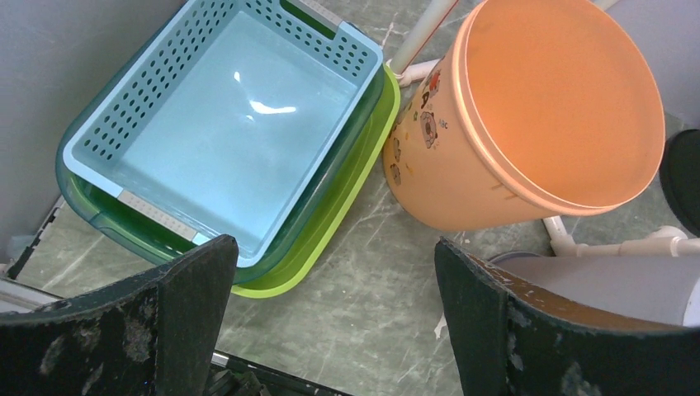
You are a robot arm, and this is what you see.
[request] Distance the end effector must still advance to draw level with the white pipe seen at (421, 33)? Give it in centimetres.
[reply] The white pipe seen at (421, 33): 35.3 centimetres.
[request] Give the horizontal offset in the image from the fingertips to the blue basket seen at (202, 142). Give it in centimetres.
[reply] Something like 17.7 centimetres left.
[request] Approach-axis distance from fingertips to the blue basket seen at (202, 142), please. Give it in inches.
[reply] Around 9.8 inches to go.
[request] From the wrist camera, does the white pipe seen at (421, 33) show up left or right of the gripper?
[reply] The answer is right.
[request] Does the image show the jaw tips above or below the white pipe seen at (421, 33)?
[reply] The jaw tips appear below the white pipe seen at (421, 33) in the image.
